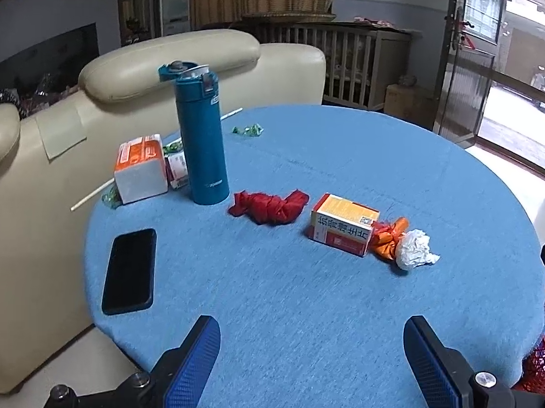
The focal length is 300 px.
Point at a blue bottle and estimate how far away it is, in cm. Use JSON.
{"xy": [195, 83], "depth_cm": 32.5}
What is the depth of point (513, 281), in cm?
36.4
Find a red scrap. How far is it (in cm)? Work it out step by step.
Location: (265, 208)
Edges: (229, 208), (303, 206)
Size in the image = √((303 - 229)² + (208 - 206)²) = 74 px
True size ≈ 11.2 cm
Distance from the camera = focal length · true size / size in the image = 300 · 11.2 / 74 = 45.4 cm
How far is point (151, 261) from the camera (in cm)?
35.4
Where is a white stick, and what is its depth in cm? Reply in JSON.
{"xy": [104, 188], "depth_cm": 49.3}
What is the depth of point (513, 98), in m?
2.263
